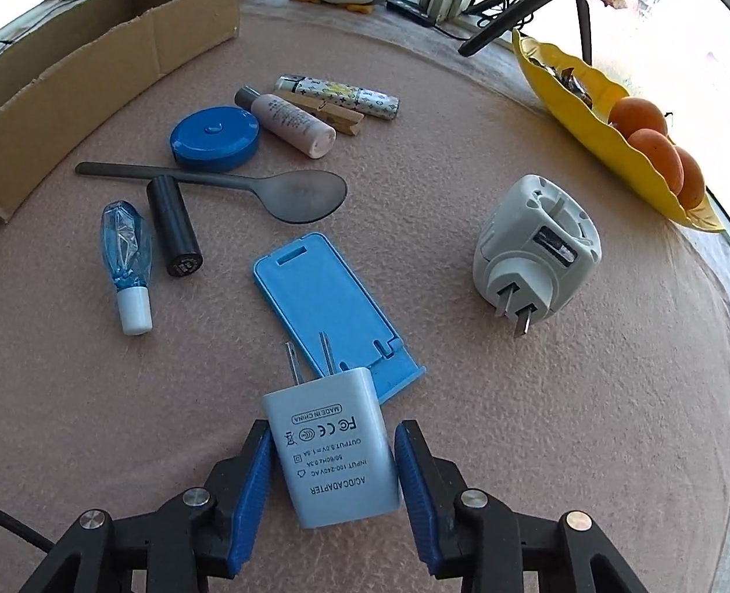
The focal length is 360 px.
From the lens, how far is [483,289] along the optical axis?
0.158 m

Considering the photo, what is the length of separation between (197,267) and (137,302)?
0.031 m

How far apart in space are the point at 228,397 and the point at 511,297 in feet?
0.379

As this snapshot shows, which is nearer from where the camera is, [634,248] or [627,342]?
[627,342]

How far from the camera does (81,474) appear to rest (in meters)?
0.094

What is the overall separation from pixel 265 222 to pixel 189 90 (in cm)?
13.9

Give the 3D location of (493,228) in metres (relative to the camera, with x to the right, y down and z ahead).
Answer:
(0.056, -0.030, 0.147)

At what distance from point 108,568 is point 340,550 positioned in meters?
0.085

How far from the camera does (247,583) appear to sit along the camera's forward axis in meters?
0.092

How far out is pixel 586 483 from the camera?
13.7cm

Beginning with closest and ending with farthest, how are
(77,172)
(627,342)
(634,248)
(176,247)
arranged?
(176,247) < (77,172) < (627,342) < (634,248)

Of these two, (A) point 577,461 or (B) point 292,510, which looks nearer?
(B) point 292,510

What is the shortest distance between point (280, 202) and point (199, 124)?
7.2 centimetres

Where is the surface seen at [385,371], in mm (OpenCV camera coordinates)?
(8, 29, 138)

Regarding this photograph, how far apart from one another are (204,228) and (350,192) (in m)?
0.074

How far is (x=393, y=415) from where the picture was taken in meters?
0.133

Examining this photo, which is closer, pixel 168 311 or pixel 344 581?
pixel 344 581

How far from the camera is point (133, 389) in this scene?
0.115 m

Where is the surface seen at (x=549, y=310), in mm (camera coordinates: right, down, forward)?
(84, 4, 148)

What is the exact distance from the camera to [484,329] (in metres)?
0.160

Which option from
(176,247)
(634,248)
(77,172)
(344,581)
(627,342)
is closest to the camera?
(344,581)

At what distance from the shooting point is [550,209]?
0.157 m

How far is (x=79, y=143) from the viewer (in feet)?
0.525
